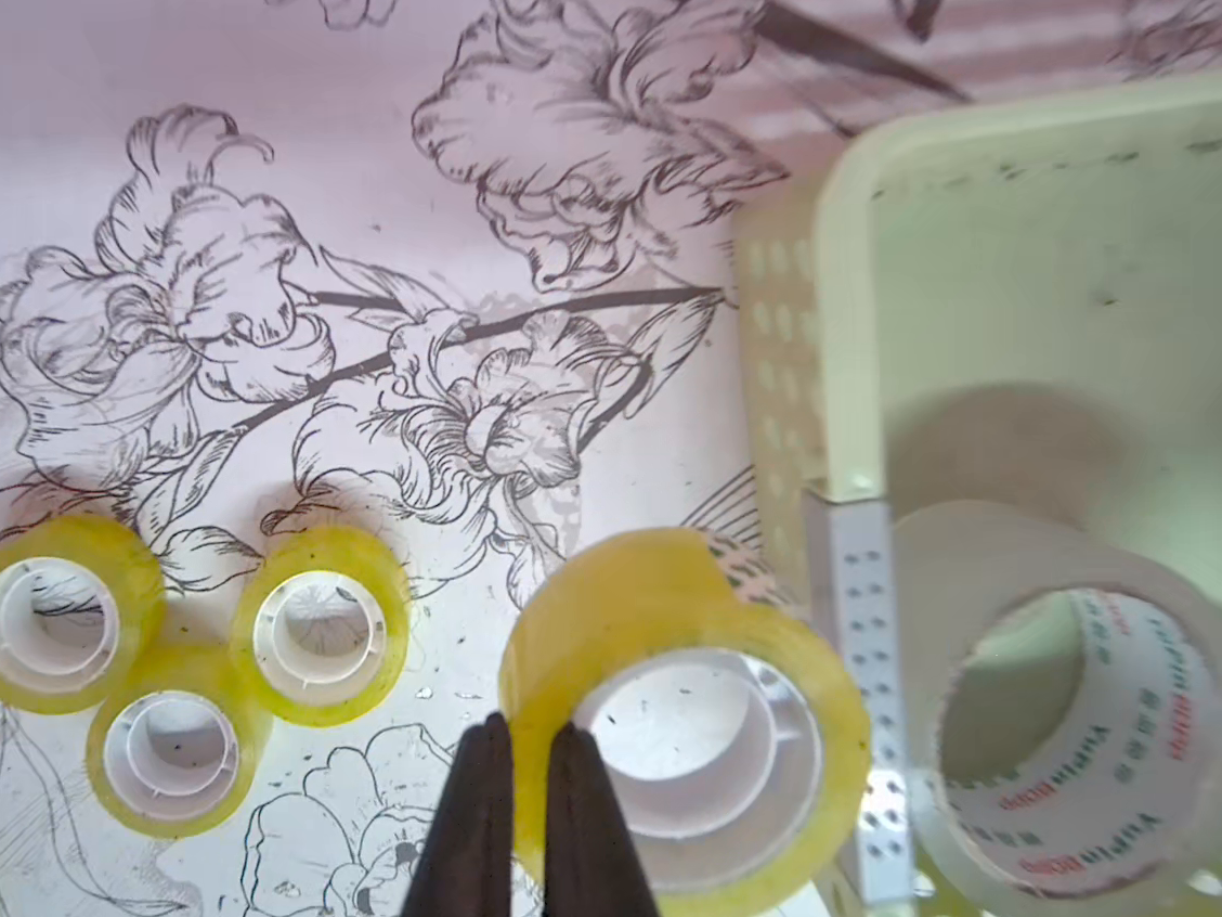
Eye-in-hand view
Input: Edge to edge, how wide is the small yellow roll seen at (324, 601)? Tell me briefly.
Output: 46 mm, roughly.
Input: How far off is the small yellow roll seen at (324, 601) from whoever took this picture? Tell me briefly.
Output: Estimated at 214 mm.
